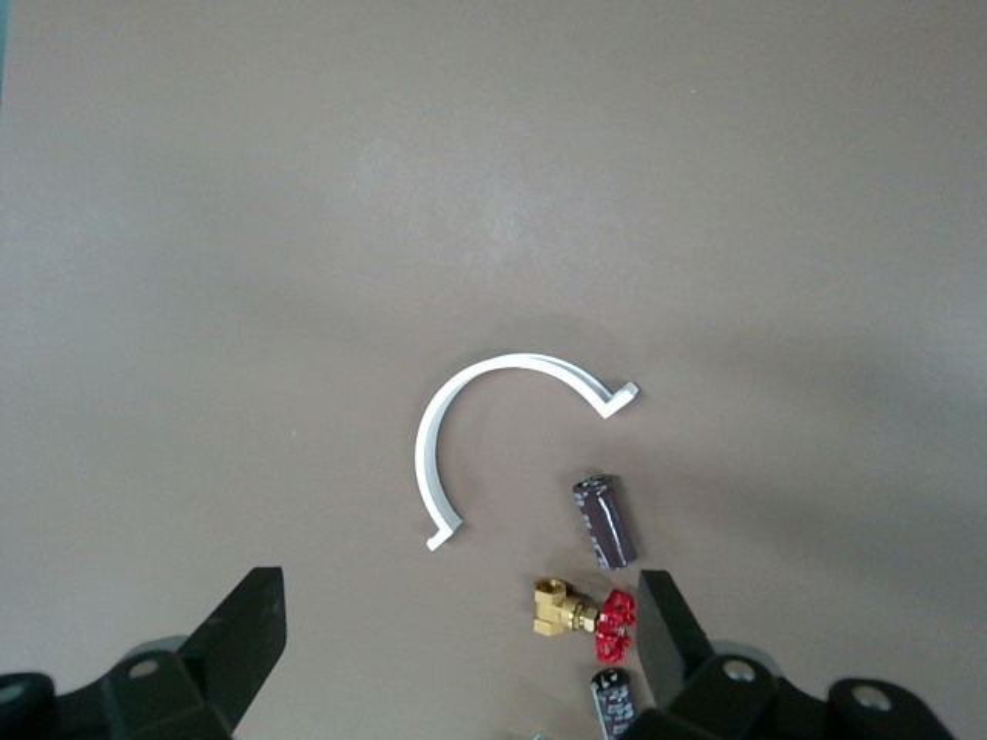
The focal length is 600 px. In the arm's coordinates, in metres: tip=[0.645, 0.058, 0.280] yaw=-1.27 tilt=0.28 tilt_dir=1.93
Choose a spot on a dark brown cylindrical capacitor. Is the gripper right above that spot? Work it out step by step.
Dark brown cylindrical capacitor: at (614, 548)
Where the gripper would land: (594, 420)
Offset right in the image ≈ 0.017 m
Offset up in the image ≈ -0.086 m
Image right, in the arm's axes = (cos(yaw), sin(yaw)) = (cos(-1.27), sin(-1.27)) = (0.296, -0.955)
Image up, in the arm's axes = (-sin(yaw), cos(yaw)) = (0.955, 0.296)
Move = offset right × image right + offset up × image up = 0.017 × (0.296, -0.955) + (-0.086) × (0.955, 0.296) = (-0.077, -0.042) m
Goal = tip + move = (0.645, 0.058) + (-0.077, -0.042) = (0.568, 0.016) m
Length of the move = √((-0.077)² + (-0.042)²) = 0.088 m
Lined up (within 0.02 m)? 0.088 ≥ 0.02, so no
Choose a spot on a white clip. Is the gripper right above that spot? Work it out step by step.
White clip: at (608, 401)
Where the gripper would land: (594, 420)
Offset right in the image ≈ 0.014 m
Offset up in the image ≈ 0.018 m
Image right, in the arm's axes = (cos(yaw), sin(yaw)) = (cos(-1.27), sin(-1.27)) = (0.296, -0.955)
Image up, in the arm's axes = (-sin(yaw), cos(yaw)) = (0.955, 0.296)
Move = offset right × image right + offset up × image up = 0.014 × (0.296, -0.955) + 0.018 × (0.955, 0.296) = (0.021, -0.008) m
Goal = tip + move = (0.645, 0.058) + (0.021, -0.008) = (0.666, 0.050) m
Length of the move = √(0.021² + (-0.008)²) = 0.022 m
Lined up (within 0.02 m)? 0.022 ≥ 0.02, so no
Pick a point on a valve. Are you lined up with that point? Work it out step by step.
Valve: at (563, 609)
Where the gripper would land: (594, 420)
Offset right in the image ≈ -0.020 m
Offset up in the image ≈ -0.138 m
Image right, in the arm's axes = (cos(yaw), sin(yaw)) = (cos(-1.27), sin(-1.27)) = (0.296, -0.955)
Image up, in the arm's axes = (-sin(yaw), cos(yaw)) = (0.955, 0.296)
Move = offset right × image right + offset up × image up = -0.020 × (0.296, -0.955) + (-0.138) × (0.955, 0.296) = (-0.138, -0.022) m
Goal = tip + move = (0.645, 0.058) + (-0.138, -0.022) = (0.507, 0.036) m
Length of the move = √((-0.138)² + (-0.022)²) = 0.140 m
Lined up (within 0.02 m)? 0.140 ≥ 0.02, so no
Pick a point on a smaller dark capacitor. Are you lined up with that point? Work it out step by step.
Smaller dark capacitor: at (611, 685)
Where the gripper would land: (594, 420)
Offset right in the image ≈ 0.014 m
Offset up in the image ≈ -0.196 m
Image right, in the arm's axes = (cos(yaw), sin(yaw)) = (cos(-1.27), sin(-1.27)) = (0.296, -0.955)
Image up, in the arm's axes = (-sin(yaw), cos(yaw)) = (0.955, 0.296)
Move = offset right × image right + offset up × image up = 0.014 × (0.296, -0.955) + (-0.196) × (0.955, 0.296) = (-0.183, -0.071) m
Goal = tip + move = (0.645, 0.058) + (-0.183, -0.071) = (0.462, -0.013) m
Length of the move = √((-0.183)² + (-0.071)²) = 0.196 m
Lined up (within 0.02 m)? 0.196 ≥ 0.02, so no
